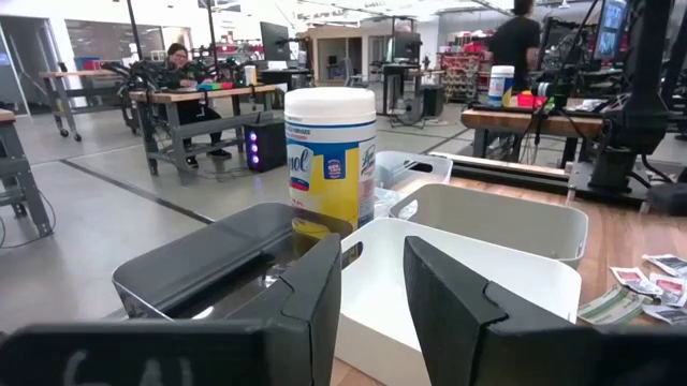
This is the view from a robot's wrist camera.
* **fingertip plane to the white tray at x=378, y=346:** 111 mm
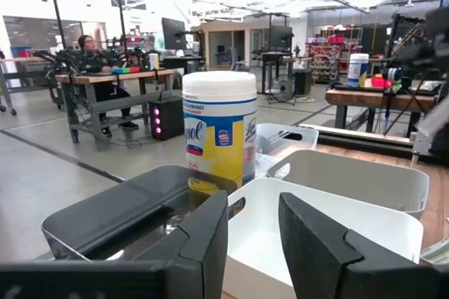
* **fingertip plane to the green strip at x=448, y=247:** 208 mm
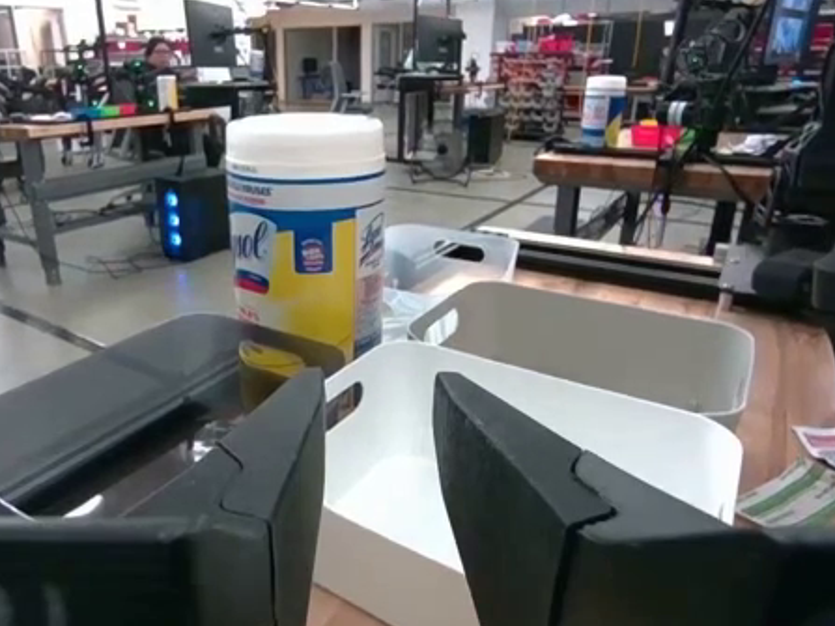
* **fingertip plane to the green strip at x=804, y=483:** 214 mm
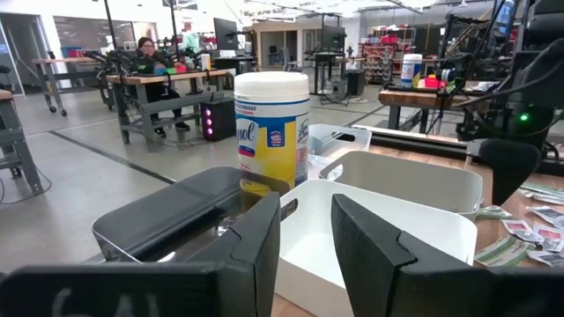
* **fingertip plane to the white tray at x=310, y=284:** 112 mm
